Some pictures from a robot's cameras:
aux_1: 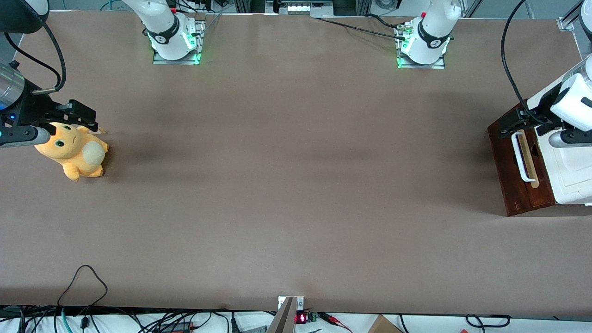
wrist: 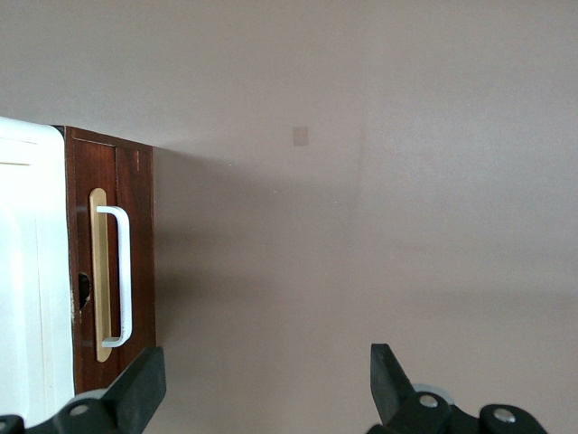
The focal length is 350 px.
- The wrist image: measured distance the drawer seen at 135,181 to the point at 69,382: 26.1 centimetres.
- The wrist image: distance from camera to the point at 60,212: 34.0 centimetres.
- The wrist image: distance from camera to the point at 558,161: 52.8 centimetres.
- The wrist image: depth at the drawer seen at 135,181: 49.3 centimetres.
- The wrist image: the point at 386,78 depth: 51.7 centimetres.
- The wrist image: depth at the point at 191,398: 59.4 centimetres.
